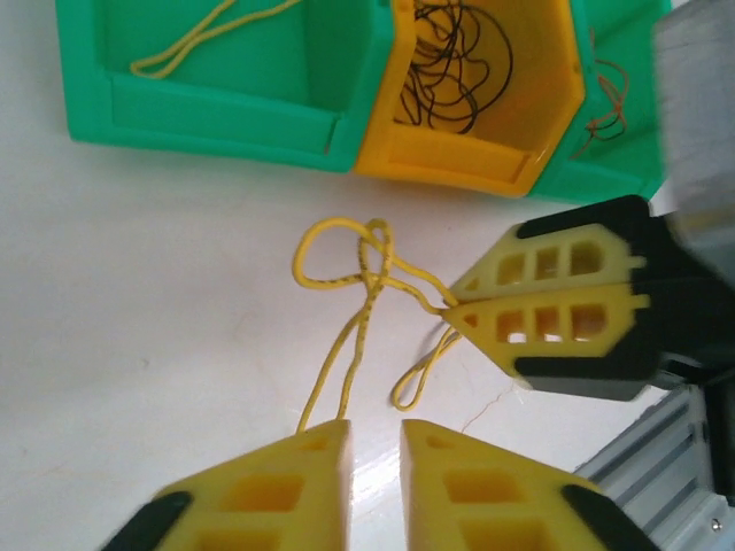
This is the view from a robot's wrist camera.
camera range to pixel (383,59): 193 mm.
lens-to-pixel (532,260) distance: 141 mm.
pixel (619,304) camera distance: 118 mm.
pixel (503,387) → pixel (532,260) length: 166 mm.
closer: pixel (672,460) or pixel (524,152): Pixel (524,152).
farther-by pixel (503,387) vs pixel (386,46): 95 mm.
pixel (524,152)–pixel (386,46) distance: 115 mm.
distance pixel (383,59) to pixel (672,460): 372 mm.
